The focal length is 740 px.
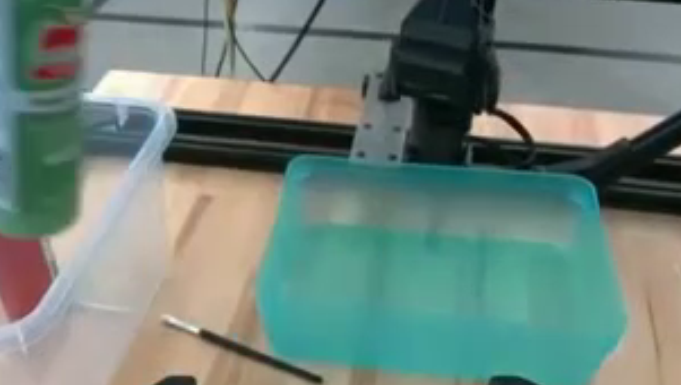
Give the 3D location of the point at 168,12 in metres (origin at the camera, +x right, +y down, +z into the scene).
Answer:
(-0.742, -0.764, 3.192)

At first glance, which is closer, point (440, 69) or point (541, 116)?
point (440, 69)

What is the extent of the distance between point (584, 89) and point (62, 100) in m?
2.56

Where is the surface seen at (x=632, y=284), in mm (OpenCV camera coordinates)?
(241, 77, 622)

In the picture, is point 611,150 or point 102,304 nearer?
point 102,304

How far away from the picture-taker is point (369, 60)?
284.0 cm

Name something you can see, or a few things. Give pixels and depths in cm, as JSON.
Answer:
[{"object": "pink bottle", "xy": [16, 268], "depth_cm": 47.6}]

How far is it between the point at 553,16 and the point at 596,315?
2779 millimetres

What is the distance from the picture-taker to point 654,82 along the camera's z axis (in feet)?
8.89

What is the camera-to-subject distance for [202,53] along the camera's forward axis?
2900mm

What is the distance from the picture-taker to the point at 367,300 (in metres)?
0.60

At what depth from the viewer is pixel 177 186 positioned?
28.24 inches

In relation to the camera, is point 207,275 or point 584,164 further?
point 584,164

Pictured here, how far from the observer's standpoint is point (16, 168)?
0.31 meters

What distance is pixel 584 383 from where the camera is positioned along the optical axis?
52.3 cm

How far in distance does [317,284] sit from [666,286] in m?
0.29

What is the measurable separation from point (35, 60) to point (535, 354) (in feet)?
1.23

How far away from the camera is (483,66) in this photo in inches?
26.31
